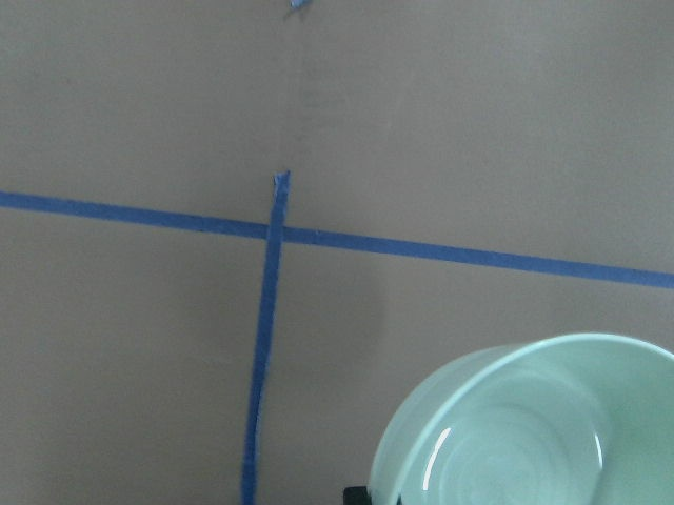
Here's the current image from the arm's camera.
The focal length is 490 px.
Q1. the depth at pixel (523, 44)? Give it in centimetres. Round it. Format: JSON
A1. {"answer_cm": 33}

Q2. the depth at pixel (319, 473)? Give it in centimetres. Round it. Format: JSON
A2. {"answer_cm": 28}

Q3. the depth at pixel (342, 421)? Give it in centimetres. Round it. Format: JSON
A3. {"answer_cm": 29}

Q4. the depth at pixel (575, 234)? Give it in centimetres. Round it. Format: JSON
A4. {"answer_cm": 32}

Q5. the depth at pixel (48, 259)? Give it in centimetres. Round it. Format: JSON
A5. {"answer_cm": 29}

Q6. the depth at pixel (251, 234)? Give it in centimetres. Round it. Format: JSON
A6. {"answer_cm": 30}

